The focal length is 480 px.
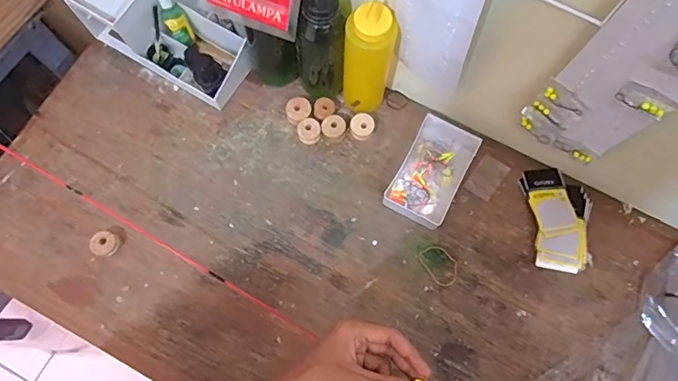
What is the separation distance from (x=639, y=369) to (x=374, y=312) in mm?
329

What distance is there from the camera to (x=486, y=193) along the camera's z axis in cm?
66.2

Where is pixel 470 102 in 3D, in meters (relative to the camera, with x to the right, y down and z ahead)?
(0.172, -0.115, 0.626)

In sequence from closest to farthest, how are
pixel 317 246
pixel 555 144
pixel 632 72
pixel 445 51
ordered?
pixel 632 72, pixel 445 51, pixel 555 144, pixel 317 246

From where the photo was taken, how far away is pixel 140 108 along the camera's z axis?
703 millimetres

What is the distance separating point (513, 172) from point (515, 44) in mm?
220

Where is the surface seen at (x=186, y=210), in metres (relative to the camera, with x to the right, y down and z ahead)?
(-0.206, 0.027, 0.656)

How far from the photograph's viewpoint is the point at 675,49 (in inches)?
14.46

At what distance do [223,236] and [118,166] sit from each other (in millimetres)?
183

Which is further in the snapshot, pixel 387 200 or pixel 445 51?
pixel 387 200

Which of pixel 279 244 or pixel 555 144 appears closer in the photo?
pixel 555 144

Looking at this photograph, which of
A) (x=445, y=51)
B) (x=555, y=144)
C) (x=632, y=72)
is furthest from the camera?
(x=555, y=144)

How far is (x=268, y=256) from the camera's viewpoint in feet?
2.10

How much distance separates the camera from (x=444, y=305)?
625 millimetres

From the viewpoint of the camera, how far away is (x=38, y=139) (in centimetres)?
67.1

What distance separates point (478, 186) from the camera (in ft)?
2.18

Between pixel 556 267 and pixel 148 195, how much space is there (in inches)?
21.60

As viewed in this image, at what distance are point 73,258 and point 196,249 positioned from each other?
16.3 centimetres

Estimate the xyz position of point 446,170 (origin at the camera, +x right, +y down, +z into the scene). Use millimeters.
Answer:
(149, -27, 661)

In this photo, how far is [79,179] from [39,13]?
0.778 feet

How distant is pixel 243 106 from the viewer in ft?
2.30

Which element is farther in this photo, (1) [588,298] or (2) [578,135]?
(1) [588,298]

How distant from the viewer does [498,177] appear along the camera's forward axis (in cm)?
66.8
